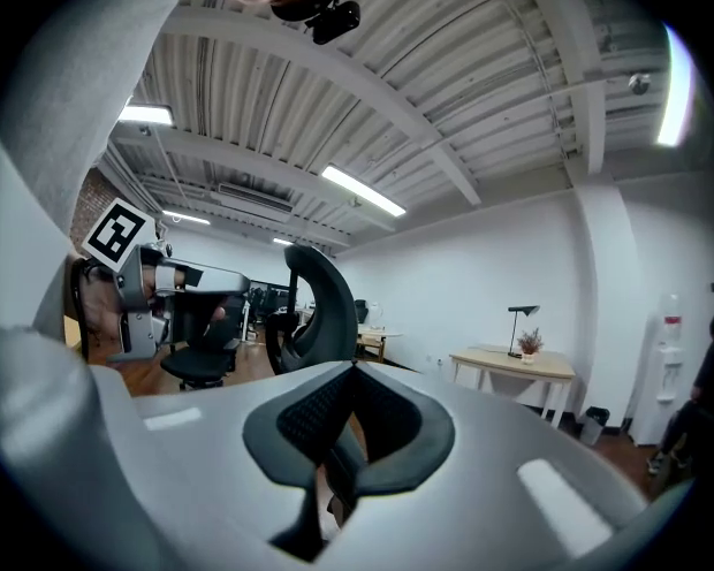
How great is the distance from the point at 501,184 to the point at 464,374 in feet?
8.389

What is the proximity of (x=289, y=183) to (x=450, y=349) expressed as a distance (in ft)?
10.689

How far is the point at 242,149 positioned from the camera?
1649 millimetres

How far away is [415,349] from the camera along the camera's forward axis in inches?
106.30

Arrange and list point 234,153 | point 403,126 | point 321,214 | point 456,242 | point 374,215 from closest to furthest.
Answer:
1. point 403,126
2. point 234,153
3. point 456,242
4. point 374,215
5. point 321,214

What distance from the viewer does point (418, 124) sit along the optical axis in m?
1.138

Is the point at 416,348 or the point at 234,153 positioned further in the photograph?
the point at 416,348

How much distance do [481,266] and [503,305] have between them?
580 millimetres

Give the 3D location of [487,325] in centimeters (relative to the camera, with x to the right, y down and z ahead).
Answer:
(165.1, 51.5, 188.2)

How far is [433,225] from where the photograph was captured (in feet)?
8.636

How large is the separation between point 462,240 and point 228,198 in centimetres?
381.9

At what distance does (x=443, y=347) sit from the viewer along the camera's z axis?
7.600 ft

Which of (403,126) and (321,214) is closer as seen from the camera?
(403,126)

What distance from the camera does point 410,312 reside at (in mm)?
2879

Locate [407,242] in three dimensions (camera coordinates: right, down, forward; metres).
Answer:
(0.935, -0.803, 3.112)

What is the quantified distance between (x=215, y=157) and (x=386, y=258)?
3325mm

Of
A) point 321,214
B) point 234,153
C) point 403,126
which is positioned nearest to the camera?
point 403,126

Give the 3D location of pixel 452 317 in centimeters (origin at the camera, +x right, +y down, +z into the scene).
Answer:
(135.3, 45.9, 229.1)

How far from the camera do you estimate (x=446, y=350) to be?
2.275 m

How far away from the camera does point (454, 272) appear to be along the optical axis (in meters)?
2.331

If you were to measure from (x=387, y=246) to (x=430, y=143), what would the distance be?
7.519 ft

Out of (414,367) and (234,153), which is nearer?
(234,153)

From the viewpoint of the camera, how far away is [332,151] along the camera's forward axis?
1.818m
